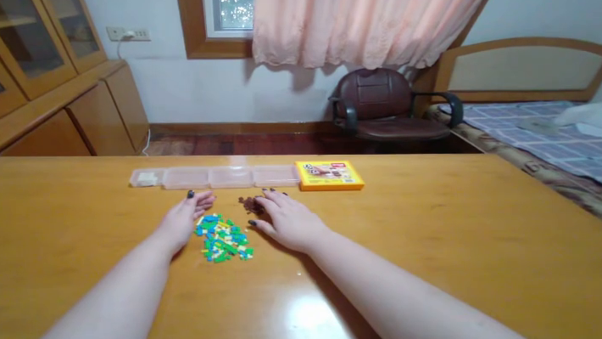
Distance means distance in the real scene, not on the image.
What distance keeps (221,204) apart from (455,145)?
170.0cm

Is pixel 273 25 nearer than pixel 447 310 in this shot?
No

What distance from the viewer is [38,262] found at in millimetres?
343

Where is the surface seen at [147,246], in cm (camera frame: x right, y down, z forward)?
(-20.4, 13.7, 33.0)

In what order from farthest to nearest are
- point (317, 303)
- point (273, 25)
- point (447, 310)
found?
point (273, 25) → point (317, 303) → point (447, 310)

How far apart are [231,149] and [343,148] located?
78.2 cm

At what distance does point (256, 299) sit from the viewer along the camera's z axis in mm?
384

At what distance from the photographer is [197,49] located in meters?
1.409

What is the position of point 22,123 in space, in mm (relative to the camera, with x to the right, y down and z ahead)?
(-866, -185, 647)

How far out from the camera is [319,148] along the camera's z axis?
6.405ft

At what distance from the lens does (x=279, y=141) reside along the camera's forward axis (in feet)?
6.522

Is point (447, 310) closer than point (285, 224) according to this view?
Yes

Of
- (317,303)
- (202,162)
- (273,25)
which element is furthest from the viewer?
(273,25)

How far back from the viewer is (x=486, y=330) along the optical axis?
29.7 cm

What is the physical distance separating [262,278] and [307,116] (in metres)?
1.744

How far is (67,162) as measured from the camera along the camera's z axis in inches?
20.67

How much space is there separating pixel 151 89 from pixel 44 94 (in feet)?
2.613

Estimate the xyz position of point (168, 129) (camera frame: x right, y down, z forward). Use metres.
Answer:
(-0.992, -0.395, 1.807)

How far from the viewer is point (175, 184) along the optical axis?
0.523 m

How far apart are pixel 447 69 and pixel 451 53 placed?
0.422 feet

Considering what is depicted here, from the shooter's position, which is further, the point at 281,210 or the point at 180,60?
the point at 180,60

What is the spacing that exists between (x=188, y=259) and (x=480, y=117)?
1.853 metres

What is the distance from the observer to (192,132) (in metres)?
1.837
